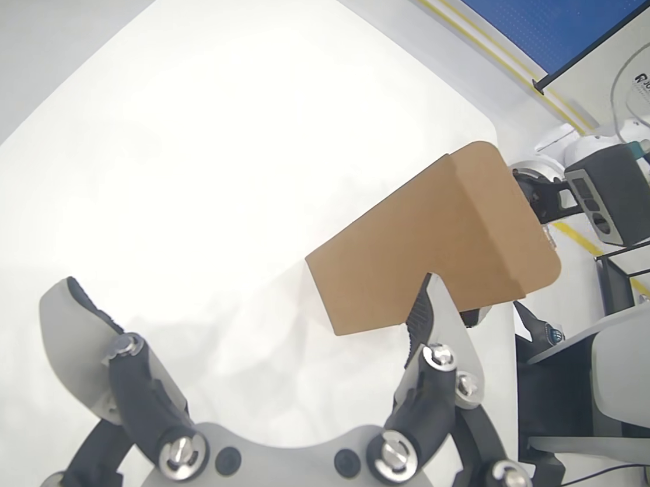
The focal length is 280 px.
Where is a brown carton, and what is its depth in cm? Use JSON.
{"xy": [461, 222], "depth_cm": 14.8}
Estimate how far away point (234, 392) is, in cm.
21.4
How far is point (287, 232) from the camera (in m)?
0.28
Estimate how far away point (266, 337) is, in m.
0.24
